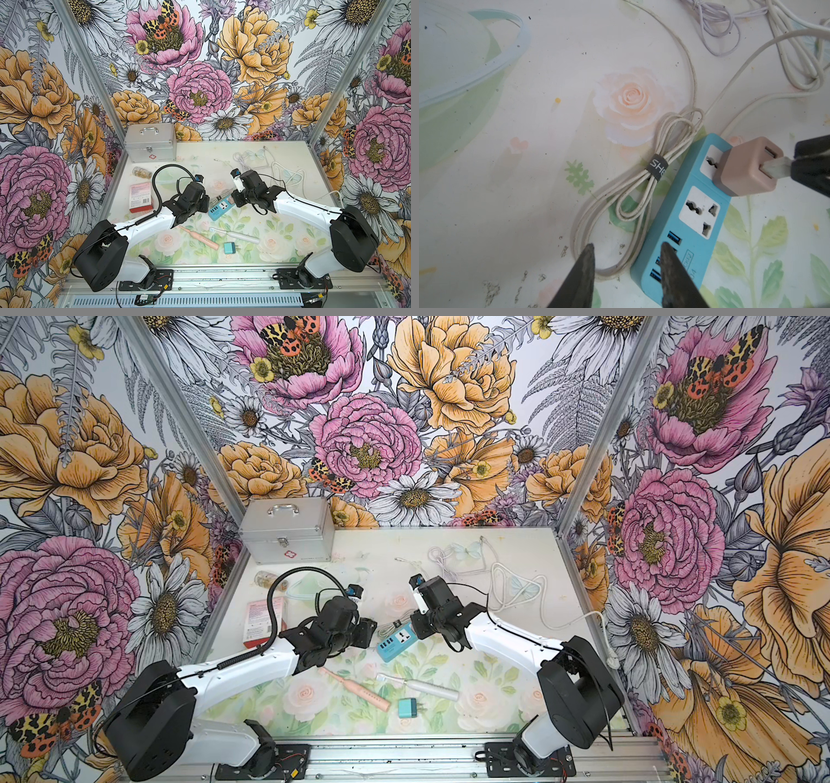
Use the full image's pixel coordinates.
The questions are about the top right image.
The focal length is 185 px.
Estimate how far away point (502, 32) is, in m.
0.214
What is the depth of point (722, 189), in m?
0.180
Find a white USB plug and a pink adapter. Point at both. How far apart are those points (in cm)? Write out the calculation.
White USB plug: at (777, 164), depth ≈ 13.7 cm
Pink adapter: at (748, 168), depth ≈ 14.8 cm
Difference in the image plane ≈ 1.5 cm
Depth difference = 14.8 − 13.7 = 1.1 cm
Straight-line distance = √(difference in the image plane² + depth difference²) = √(1.5² + 1.1²) = 1.9 cm
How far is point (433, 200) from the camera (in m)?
0.154
